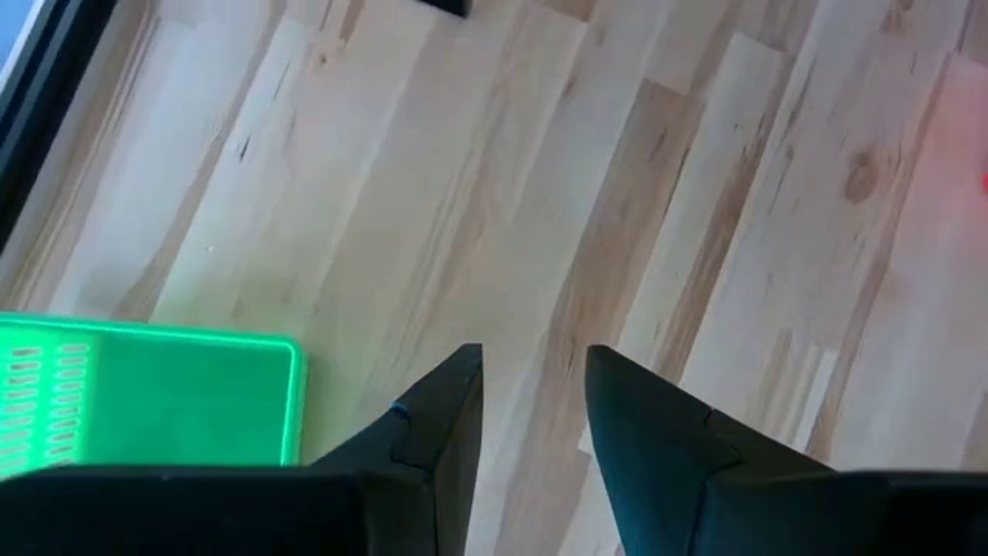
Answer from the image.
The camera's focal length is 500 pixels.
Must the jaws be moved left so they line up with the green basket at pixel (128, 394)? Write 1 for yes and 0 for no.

1

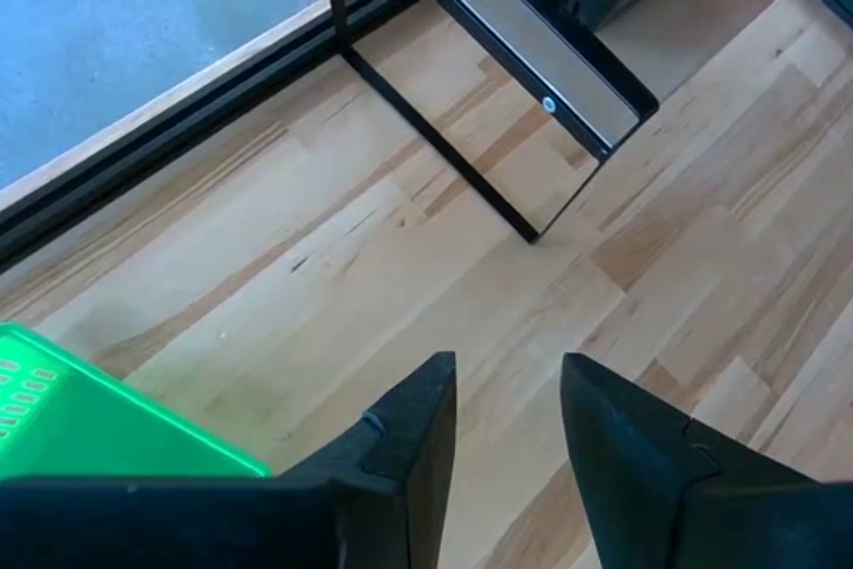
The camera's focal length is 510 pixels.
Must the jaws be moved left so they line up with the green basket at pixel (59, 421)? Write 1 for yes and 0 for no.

1

